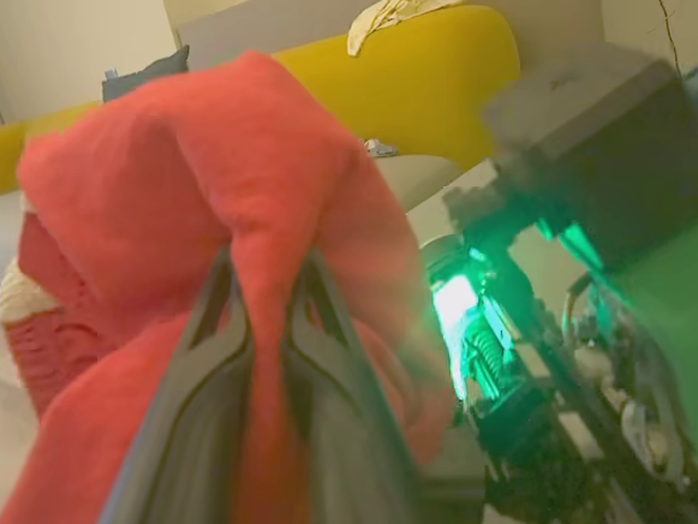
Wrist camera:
[request] How far from the camera would you say the spot at pixel (x=305, y=48) is? Roughly is fine.
[reply] 6 feet
[request] Depth of the spot at pixel (x=595, y=5) from the viewer? Roughly is fine.
[reply] 5 feet
[request] how far away is the spot at pixel (x=511, y=59) from the camera in this shot
Roughly is fine.
[reply] 5 feet
[request] How far off is the spot at pixel (x=335, y=90) from whoever took this picture? Roughly is fine.
[reply] 5 feet
[request] What's the camera depth reading for the spot at pixel (x=376, y=41)? Roughly is fine.
[reply] 5 feet
[request] Compute the depth of the spot at pixel (x=397, y=113) in camera coordinates. Roughly is fine.
[reply] 5 feet
